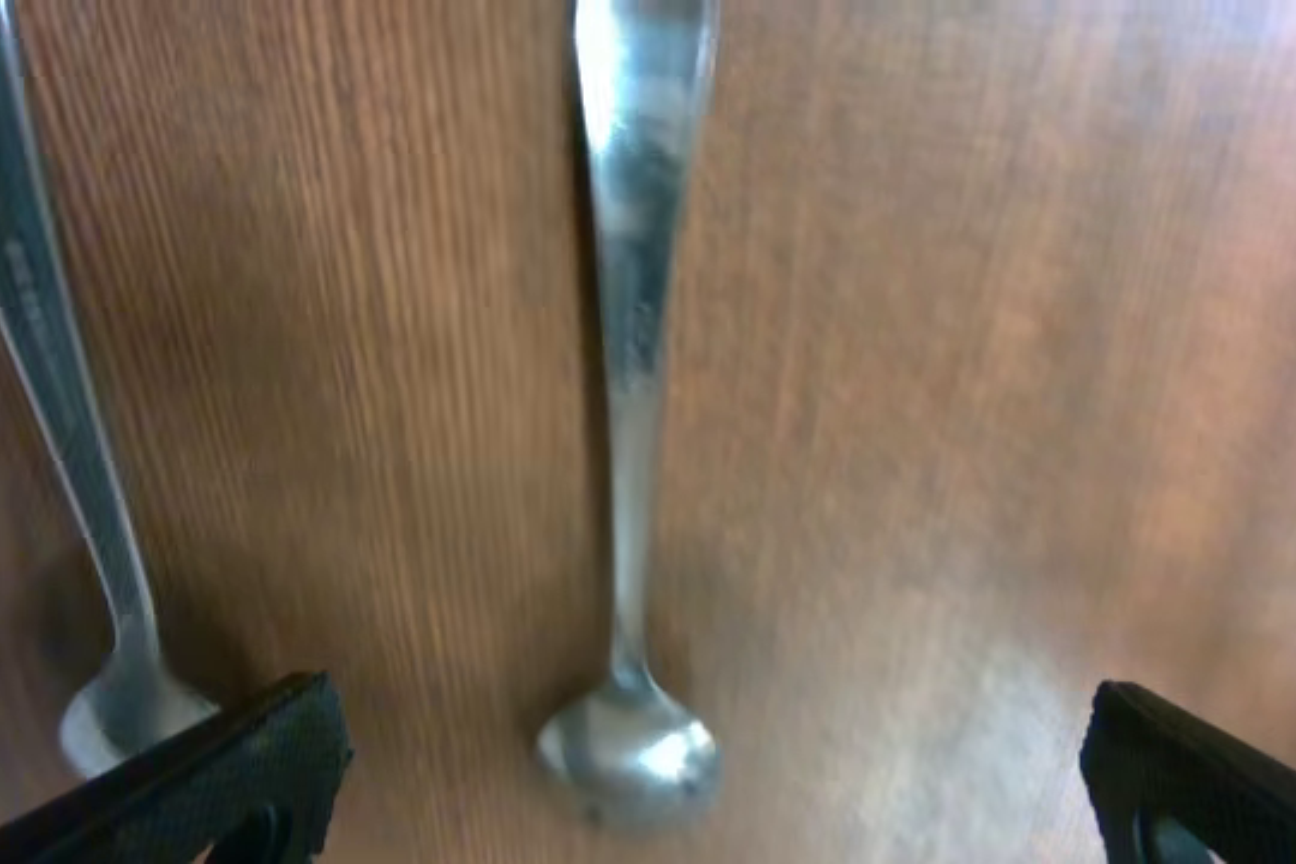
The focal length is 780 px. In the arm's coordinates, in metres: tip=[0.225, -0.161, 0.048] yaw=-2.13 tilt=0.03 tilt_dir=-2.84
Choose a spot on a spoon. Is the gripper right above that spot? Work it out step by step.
Spoon: pixel (627, 747)
Where the gripper would land: (701, 472)
Gap right in the picture ~ -0.018 m
Gap up in the picture ~ -0.074 m
Picture right, in the arm's axes = (cos(yaw), sin(yaw)) = (cos(-2.13), sin(-2.13)) = (-0.531, -0.848)
Picture up, in the arm's axes = (-sin(yaw), cos(yaw)) = (0.848, -0.531)
Move = gap right * picture right + gap up * picture up = -0.018 * (-0.531, -0.848) + (-0.074) * (0.848, -0.531) = (-0.053, 0.055) m
Target = tip + move = (0.225, -0.161) + (-0.053, 0.055) = (0.172, -0.106) m
Distance to move = sqrt((-0.053)**2 + 0.055**2) = 0.076 m
Lined up (within 0.02 m)? 0.076 >= 0.02, so no
